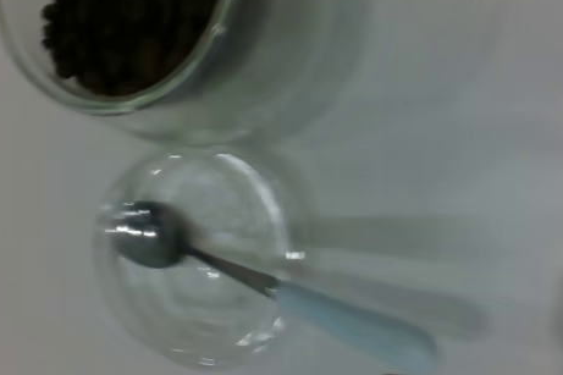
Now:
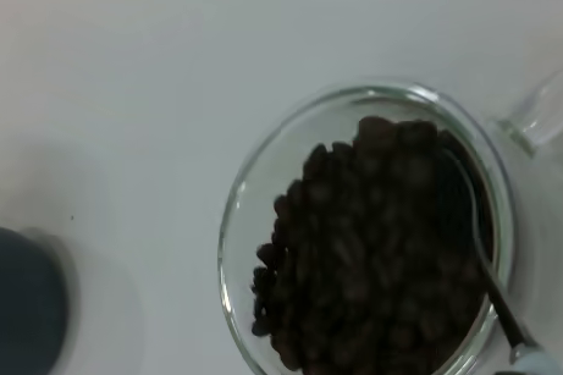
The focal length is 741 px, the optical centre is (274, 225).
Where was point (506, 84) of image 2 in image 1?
out of view
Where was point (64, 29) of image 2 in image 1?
out of view
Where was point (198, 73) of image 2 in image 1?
out of view
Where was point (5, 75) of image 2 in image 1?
out of view
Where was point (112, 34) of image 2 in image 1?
out of view
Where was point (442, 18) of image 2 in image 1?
out of view
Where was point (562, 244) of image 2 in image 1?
out of view
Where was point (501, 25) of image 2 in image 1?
out of view
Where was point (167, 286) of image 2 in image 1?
out of view
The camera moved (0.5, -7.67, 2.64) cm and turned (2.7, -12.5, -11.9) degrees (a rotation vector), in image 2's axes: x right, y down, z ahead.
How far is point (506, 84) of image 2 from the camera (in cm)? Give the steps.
Match in image 1: out of view, so can't triangulate
Depth ≈ 25.0 cm
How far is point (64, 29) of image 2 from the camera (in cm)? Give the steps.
Match in image 1: out of view, so can't triangulate
Depth ≈ 41.1 cm
